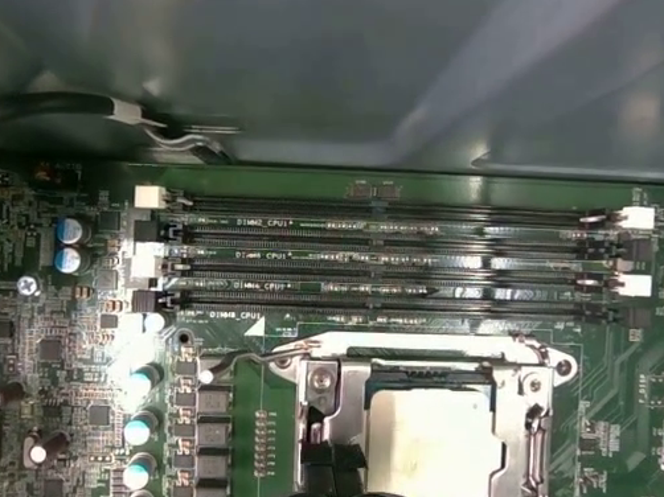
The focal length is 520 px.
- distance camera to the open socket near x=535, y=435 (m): 0.174
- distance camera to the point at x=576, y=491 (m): 0.182
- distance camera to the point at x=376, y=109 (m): 0.124
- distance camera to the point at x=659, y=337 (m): 0.186
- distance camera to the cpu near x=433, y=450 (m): 0.168
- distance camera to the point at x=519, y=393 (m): 0.174
